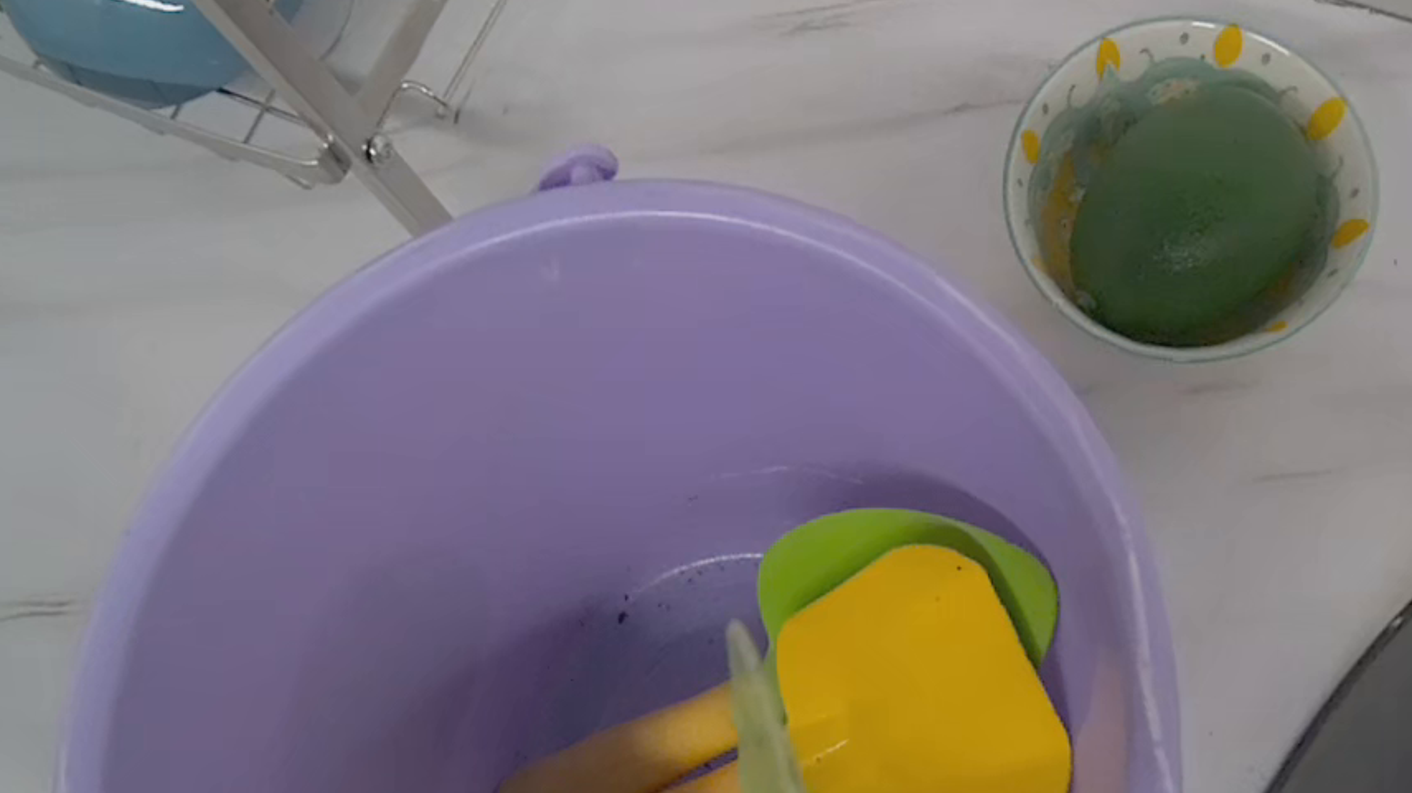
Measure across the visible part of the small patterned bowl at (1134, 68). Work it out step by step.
Physical size ≈ 12.3 cm
Opposite edges: (1002, 189), (1376, 189)
Apparent size = 1376 - 1002 = 374 px
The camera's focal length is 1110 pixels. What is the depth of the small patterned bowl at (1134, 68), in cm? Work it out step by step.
Depth = focal length × physical size / apparent size = 1110 × 12.3 / 374 = 36.5 cm
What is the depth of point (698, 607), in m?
0.383
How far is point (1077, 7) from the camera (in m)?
0.451
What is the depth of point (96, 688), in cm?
21.0
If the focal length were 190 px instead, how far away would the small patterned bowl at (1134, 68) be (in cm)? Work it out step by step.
Depth = focal length × physical size / apparent size = 190 × 12.3 / 374 = 6.2 cm
